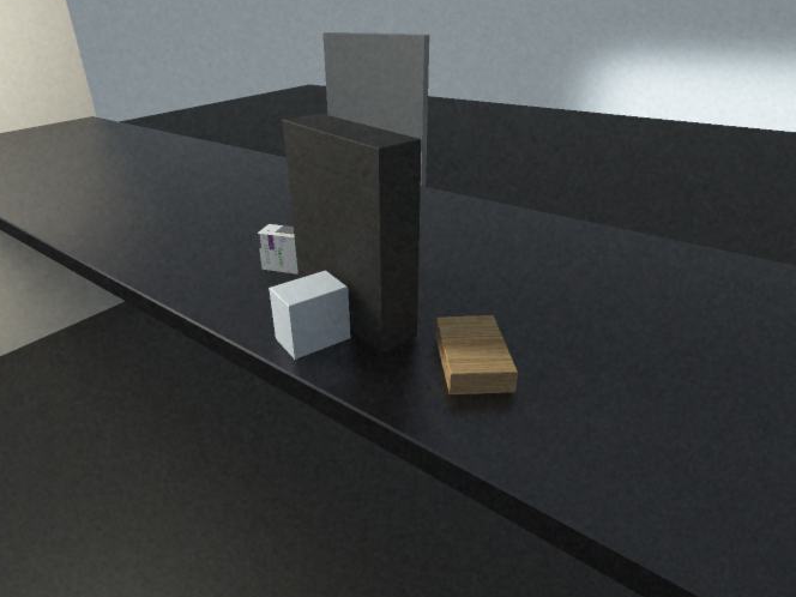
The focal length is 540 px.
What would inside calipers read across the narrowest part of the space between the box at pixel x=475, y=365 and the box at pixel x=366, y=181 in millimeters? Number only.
19
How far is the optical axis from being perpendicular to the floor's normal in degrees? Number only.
30
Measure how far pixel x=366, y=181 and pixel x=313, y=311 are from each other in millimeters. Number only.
137
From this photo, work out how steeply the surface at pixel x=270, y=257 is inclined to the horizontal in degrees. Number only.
90
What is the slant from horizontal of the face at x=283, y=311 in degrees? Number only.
89
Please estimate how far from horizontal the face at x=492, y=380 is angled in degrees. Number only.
90
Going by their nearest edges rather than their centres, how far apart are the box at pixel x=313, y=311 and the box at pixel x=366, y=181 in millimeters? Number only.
6
